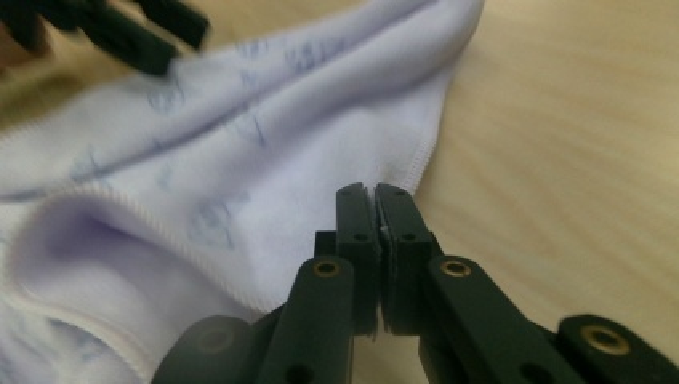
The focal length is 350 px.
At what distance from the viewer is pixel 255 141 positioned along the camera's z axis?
6.17 inches

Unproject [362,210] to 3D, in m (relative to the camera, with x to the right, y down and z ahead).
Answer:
(0.006, 0.005, 0.092)

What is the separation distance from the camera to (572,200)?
0.147 m

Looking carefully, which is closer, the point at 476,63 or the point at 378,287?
the point at 378,287

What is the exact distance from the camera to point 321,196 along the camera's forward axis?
0.136 meters

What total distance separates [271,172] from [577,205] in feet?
0.431

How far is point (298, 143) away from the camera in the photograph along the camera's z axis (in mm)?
160

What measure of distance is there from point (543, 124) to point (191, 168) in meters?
0.167

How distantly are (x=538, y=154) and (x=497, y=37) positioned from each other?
8.7 cm

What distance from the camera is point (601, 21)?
0.646 feet

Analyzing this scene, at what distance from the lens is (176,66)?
0.649ft

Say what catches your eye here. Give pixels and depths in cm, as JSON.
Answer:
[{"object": "towel", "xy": [242, 160], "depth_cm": 15.4}]

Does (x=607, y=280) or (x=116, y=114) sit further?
(x=116, y=114)

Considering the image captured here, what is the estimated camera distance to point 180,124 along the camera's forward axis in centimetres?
17.8

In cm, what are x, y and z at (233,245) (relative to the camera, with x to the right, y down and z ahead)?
(-3.9, 2.0, 13.0)

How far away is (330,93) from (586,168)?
0.120m

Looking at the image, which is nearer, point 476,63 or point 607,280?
point 607,280

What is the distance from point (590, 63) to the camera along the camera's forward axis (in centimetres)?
18.4
